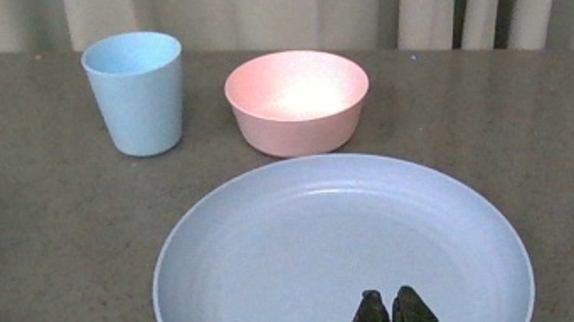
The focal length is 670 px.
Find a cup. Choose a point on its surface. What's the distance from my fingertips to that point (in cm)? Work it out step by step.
Where the fingertips would meet: pixel (386, 307), depth ≈ 10.0 cm
Cup: pixel (148, 113), depth ≈ 52.0 cm
Ahead = object depth - fingertip depth = 52.0 - 10.0 = 42.0 cm
Right of the fingertips ≈ -15.1 cm
Down from the fingertips ≈ -5.5 cm
Straight-line distance = sqrt(ahead^2 + right^2 + down^2) = sqrt(42.0^2 + (-15.1)^2 + (-5.5)^2) = 45.0 cm
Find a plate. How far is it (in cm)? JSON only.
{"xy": [268, 265], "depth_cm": 42.5}
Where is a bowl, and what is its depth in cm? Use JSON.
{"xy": [293, 98], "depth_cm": 60.6}
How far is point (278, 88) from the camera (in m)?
0.604
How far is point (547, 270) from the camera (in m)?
0.433
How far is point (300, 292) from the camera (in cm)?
40.8
